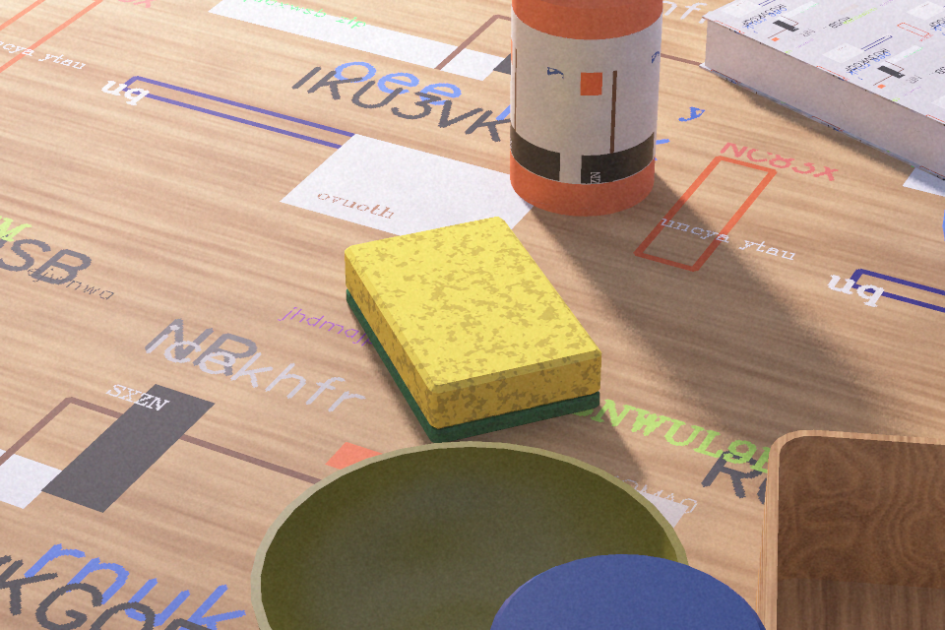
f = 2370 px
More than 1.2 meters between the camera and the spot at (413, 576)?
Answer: no
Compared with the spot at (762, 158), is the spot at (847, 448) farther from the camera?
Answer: no
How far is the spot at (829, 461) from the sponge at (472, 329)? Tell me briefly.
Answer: Around 0.159 meters.
